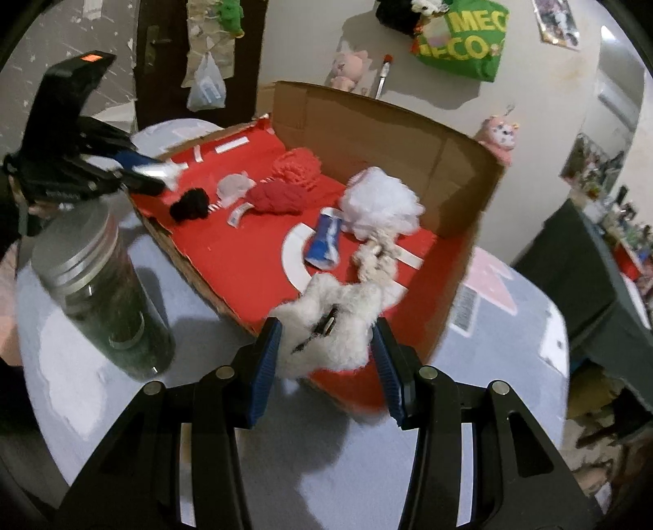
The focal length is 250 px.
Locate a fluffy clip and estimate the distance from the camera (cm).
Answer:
[331, 322], 12.0 cm

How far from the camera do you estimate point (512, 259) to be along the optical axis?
103.0 cm

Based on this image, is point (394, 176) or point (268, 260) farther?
point (394, 176)

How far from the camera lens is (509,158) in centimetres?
77.8

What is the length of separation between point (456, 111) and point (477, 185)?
906mm

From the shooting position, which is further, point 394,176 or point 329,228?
point 394,176

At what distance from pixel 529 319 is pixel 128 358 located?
411 mm

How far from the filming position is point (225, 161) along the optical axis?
0.33 m

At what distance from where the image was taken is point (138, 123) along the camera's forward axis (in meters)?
0.82

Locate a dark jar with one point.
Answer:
[102,302]

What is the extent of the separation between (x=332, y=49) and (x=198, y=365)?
55.76 inches

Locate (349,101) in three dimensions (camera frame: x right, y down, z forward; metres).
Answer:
(0.034, -0.213, 0.289)

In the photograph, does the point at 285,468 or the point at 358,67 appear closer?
the point at 285,468

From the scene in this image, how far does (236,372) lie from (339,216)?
0.847 feet

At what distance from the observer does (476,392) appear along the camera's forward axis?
0.07m

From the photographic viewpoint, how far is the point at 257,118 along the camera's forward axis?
13.84 inches

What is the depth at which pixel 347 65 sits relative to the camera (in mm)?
899

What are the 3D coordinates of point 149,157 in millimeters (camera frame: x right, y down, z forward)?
(-163, -96, 180)

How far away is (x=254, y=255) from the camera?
0.806 feet
